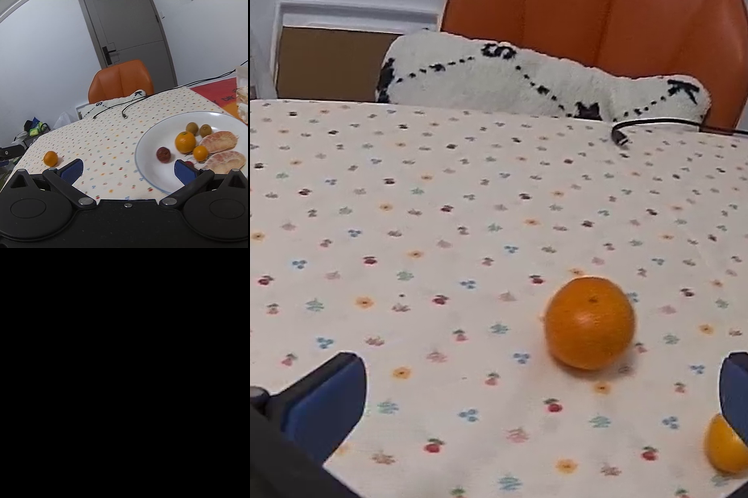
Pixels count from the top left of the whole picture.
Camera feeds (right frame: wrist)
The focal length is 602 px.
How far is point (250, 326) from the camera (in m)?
0.248
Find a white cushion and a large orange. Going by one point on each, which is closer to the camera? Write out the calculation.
White cushion: pixel (536, 78), depth ≈ 84.1 cm
Large orange: pixel (590, 322), depth ≈ 25.7 cm
Comparison: 25.7 < 84.1
Closer to the camera: large orange
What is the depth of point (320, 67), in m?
1.515
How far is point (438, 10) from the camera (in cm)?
160.9
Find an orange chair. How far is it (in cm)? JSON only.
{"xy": [598, 2], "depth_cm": 92.4}
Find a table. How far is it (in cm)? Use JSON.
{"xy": [359, 196], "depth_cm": 35.9}
